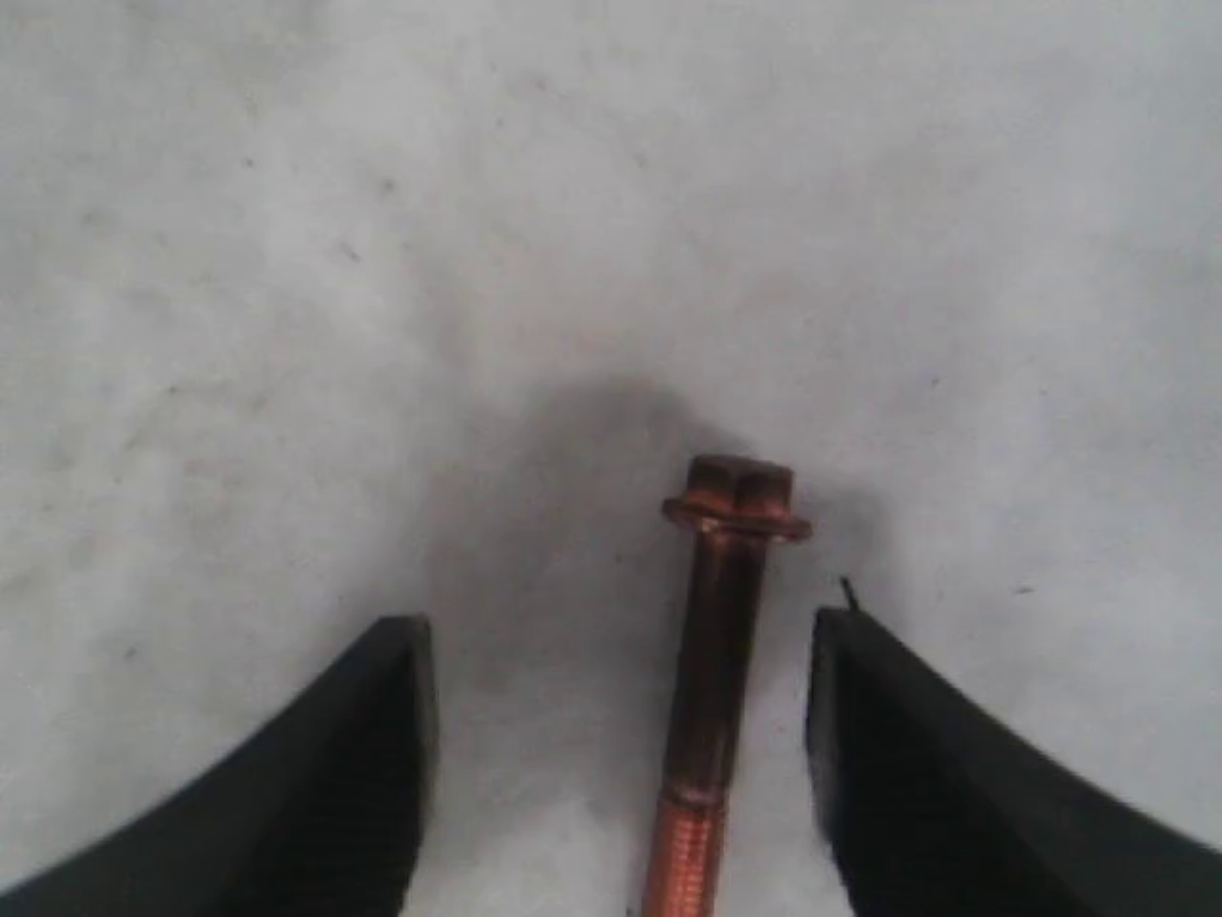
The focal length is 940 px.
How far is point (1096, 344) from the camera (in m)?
0.15
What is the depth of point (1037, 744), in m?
0.15
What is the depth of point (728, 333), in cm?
14.0
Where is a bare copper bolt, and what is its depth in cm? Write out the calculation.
Position in the image: (736, 501)
Opposite edges: (718, 868), (740, 458)
Size in pixels = √((740 − 718)² + (868 − 458)²) = 411 px
True size ≈ 5.6 cm
Distance from the camera = focal length × true size / size in pixels = 940 × 5.6 / 411 = 12.8 cm
